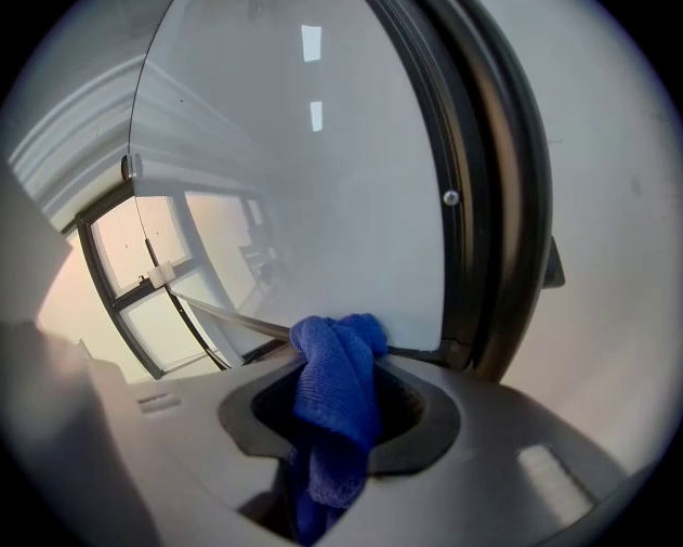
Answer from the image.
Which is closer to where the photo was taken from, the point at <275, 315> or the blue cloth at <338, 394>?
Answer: the blue cloth at <338, 394>
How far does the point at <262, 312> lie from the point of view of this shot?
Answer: 7.0 inches
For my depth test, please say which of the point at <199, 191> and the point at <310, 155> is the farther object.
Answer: the point at <199, 191>
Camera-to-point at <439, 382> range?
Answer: 2.4 inches
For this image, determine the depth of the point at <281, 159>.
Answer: 3.4 inches
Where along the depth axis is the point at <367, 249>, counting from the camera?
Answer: 3.5 inches
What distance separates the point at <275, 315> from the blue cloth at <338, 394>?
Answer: 4.8 inches
